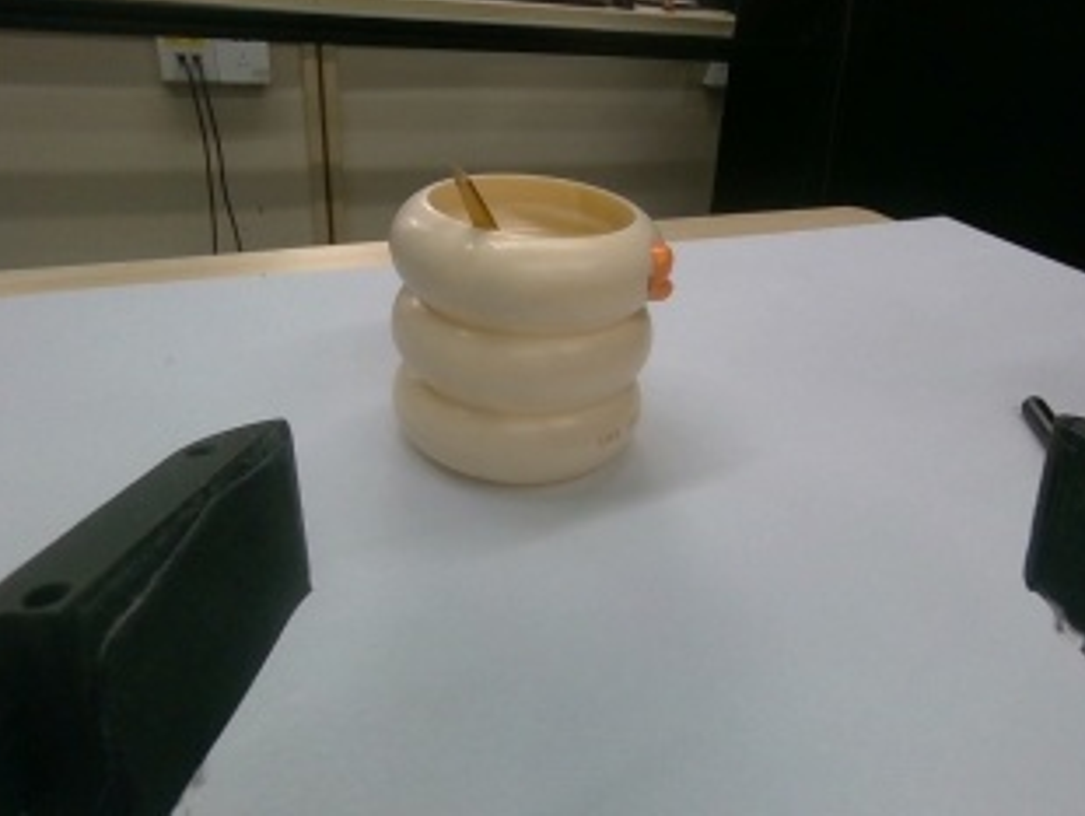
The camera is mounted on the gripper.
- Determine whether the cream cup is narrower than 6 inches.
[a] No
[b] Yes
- b
